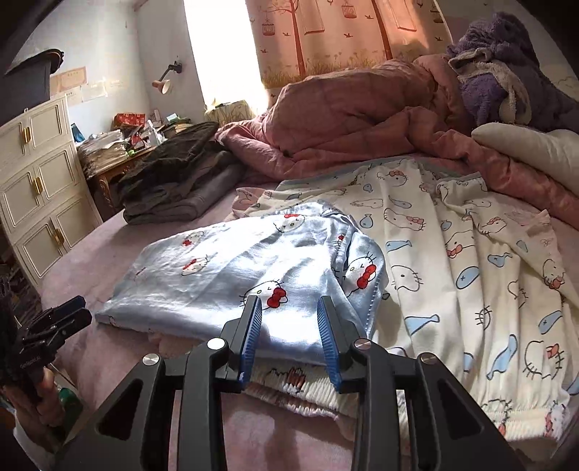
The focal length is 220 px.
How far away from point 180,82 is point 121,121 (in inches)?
22.18

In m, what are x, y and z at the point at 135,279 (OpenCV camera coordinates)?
(-0.191, 0.044, 0.226)

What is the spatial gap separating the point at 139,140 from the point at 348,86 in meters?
1.461

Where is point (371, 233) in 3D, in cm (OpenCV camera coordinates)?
(8.7, -1.2, 22.6)

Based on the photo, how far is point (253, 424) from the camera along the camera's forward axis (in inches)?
3.68

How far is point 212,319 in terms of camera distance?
128 mm

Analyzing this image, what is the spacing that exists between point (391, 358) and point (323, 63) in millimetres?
1403

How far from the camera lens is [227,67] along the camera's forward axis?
1.159 m

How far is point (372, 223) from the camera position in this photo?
23.8cm

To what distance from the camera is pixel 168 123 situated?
1.355 metres

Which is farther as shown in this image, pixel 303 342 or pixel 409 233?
pixel 409 233

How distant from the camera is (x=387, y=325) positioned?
0.387ft

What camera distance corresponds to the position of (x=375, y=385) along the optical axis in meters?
0.055

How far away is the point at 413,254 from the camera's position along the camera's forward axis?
172 millimetres

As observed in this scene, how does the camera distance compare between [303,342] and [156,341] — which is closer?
[303,342]

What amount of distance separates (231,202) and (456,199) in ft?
1.325

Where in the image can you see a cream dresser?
(39, 180)

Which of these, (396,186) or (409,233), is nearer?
(409,233)
